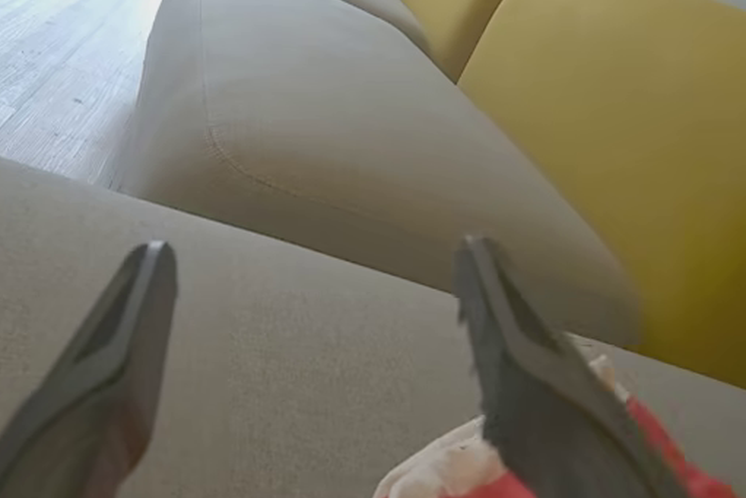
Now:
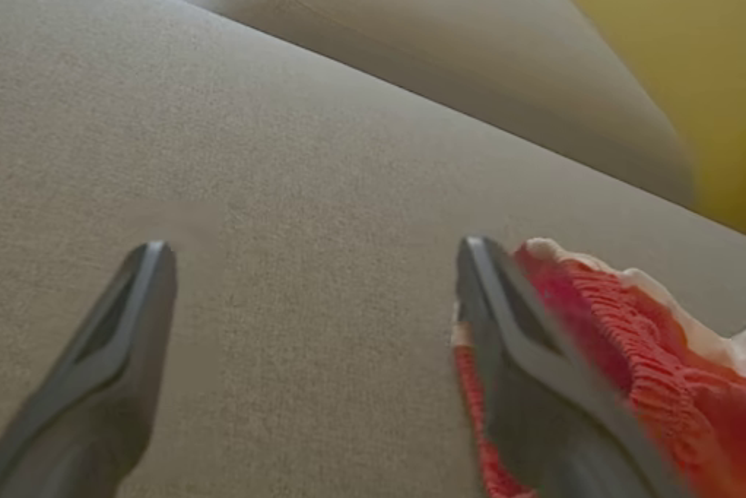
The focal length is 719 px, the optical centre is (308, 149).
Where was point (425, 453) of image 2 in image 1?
out of view
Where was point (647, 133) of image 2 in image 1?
[590, 269]
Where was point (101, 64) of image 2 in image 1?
[36, 299]
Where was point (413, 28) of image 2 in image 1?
[354, 186]
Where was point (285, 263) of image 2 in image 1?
out of view
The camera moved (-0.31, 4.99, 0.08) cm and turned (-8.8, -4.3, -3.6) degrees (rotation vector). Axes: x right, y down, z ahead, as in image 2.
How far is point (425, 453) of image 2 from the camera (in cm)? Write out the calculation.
In image 1: out of view, so can't triangulate
Depth ≈ 23.0 cm
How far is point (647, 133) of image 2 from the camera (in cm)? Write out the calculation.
In image 1: (590, 269)
Lens distortion: small
With the camera's turn undone = (590, 269) rotated by (8.8, 4.3, 3.6) degrees = (644, 179)
Disparity in y = 179 − 133 = 46 px
Pixels from centre = 179 − 149 = 30 px
Depth = (focal length × move down − pixels from centre × move ahead) ÷ disparity = (719 × 4.99 − 30 × 0.08) ÷ 46 = (3587.81 − 2.4) ÷ 46 = 3585.41 ÷ 46 = 77.9 cm
